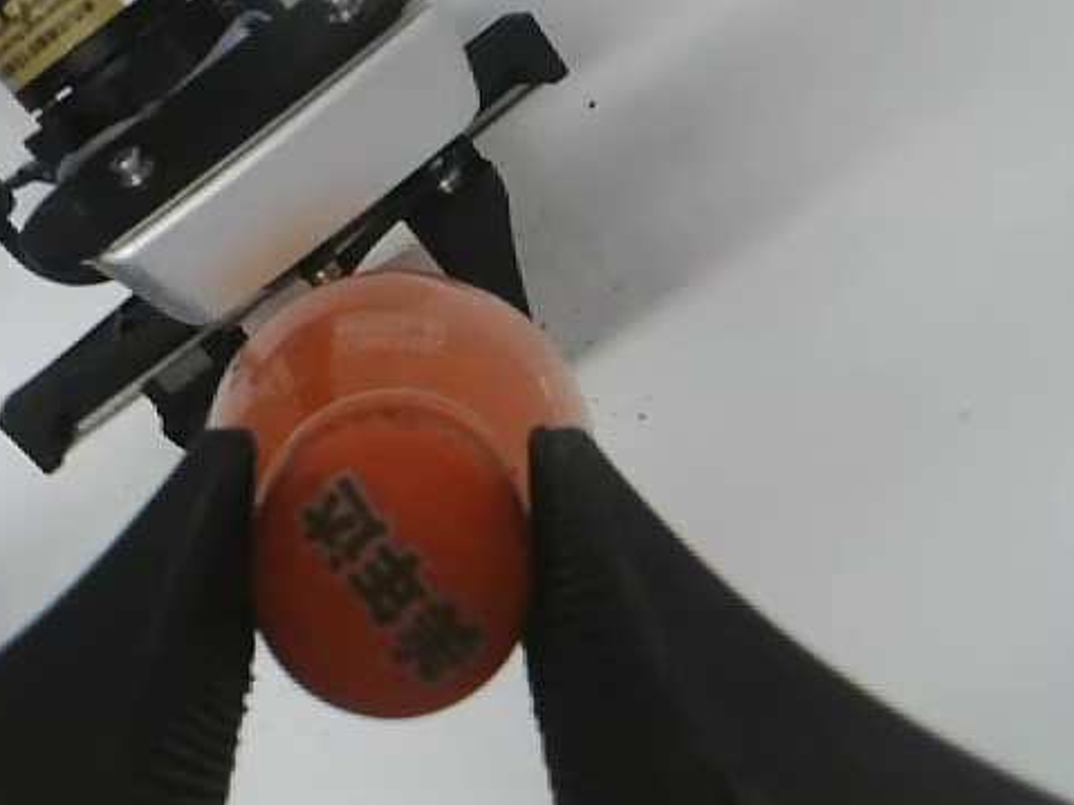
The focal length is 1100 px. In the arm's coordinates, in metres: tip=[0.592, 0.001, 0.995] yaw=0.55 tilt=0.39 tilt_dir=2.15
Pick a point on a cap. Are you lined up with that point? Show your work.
Cap: at (395, 595)
Going straight down, the gripper lands at: (395, 514)
Offset right in the picture: about -0.001 m
Offset up in the picture: about -0.003 m
Picture right, in the arm's axes = (cos(yaw), sin(yaw)) = (cos(0.55), sin(0.55)) = (0.853, 0.523)
Picture up, in the arm's axes = (-sin(yaw), cos(yaw)) = (-0.523, 0.853)
Move = offset right * picture right + offset up * picture up = -0.001 * (0.853, 0.523) + (-0.003) * (-0.523, 0.853) = (0.001, -0.003) m
Target = tip + move = (0.592, 0.001) + (0.001, -0.003) = (0.593, -0.002) m
Distance to move = sqrt(0.001^2 + (-0.003)^2) = 0.003 m
Lined up (within 0.02 m)? 0.003 < 0.02, so yes
